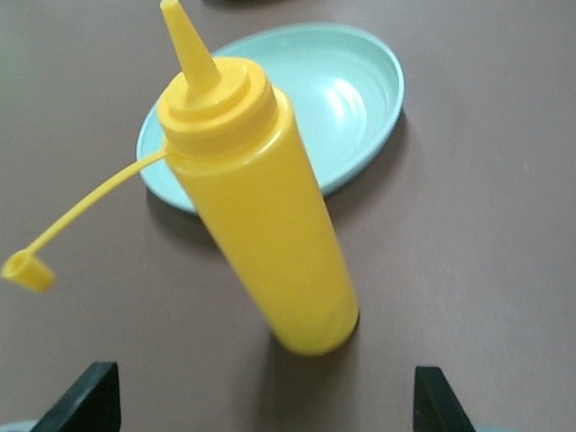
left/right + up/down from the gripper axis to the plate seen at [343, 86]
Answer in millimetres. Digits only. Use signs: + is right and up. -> 42, 115
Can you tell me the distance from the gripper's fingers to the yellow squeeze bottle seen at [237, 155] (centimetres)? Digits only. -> 7.3
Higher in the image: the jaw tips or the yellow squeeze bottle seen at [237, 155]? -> the yellow squeeze bottle seen at [237, 155]
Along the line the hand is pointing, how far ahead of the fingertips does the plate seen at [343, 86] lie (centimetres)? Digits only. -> 23.2
